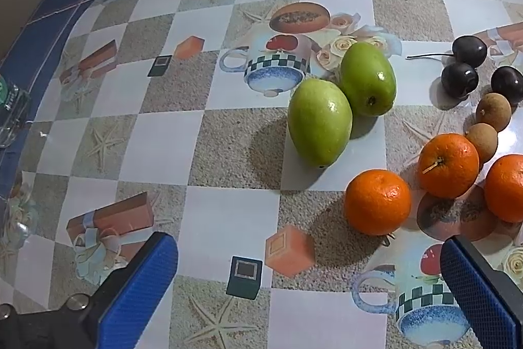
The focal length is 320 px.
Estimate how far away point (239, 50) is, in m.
0.259
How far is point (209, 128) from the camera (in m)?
0.228
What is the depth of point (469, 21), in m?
0.238
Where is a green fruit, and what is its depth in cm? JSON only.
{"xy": [319, 116], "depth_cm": 17.9}
